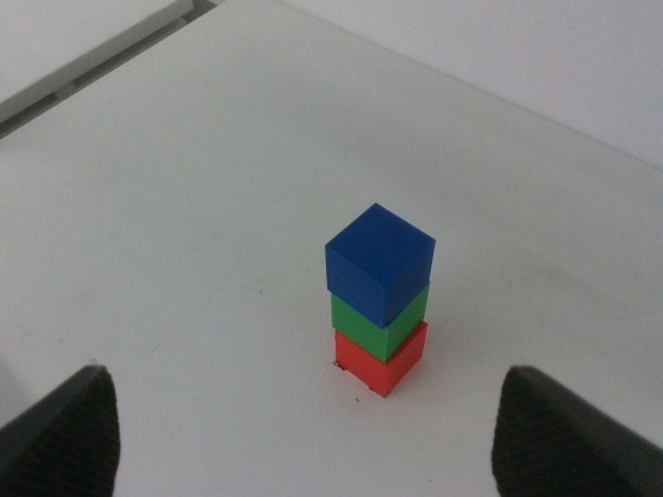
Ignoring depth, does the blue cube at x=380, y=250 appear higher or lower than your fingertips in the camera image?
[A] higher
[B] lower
A
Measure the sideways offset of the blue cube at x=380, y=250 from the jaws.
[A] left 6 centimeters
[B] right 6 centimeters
B
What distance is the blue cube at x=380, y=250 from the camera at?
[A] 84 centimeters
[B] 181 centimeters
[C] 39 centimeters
C
